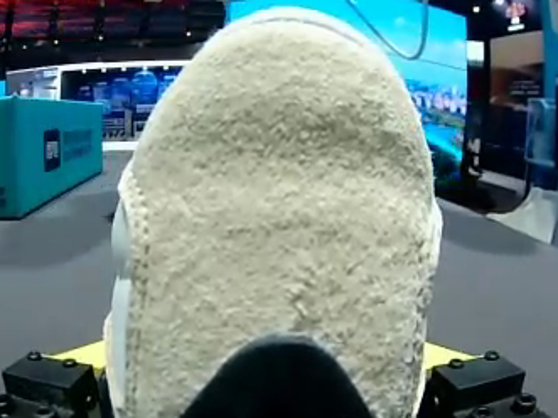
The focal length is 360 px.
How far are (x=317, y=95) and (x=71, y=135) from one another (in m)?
0.538

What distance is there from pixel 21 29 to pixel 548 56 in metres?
7.053

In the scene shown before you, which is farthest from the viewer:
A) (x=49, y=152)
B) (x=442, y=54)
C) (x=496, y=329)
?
(x=442, y=54)

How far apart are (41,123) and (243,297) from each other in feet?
1.452

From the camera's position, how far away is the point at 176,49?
4904 millimetres

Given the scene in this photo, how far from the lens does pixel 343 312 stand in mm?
62

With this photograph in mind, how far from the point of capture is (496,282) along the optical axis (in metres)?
0.241

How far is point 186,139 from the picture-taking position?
0.220 ft

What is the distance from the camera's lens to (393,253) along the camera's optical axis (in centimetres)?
6.6

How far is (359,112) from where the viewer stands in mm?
68

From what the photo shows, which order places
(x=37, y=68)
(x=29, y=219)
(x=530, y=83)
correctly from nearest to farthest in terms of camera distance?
(x=29, y=219) < (x=530, y=83) < (x=37, y=68)

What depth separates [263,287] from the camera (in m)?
0.062

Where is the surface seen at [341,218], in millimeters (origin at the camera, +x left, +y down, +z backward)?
(-12, 2, -66)

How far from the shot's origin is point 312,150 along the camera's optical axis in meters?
0.068

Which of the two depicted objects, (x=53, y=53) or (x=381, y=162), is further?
(x=53, y=53)

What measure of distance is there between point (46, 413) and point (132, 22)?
585.8 cm

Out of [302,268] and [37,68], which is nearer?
[302,268]

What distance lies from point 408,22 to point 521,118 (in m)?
2.496

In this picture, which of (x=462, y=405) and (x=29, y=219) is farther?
(x=29, y=219)

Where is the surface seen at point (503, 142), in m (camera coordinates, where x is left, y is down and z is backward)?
(-3.020, -0.904, -4.074)

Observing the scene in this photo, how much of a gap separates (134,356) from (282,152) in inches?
1.93

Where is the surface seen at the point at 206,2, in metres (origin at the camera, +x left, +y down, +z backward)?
(1.141, -3.251, -4.870)

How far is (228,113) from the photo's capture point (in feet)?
0.219
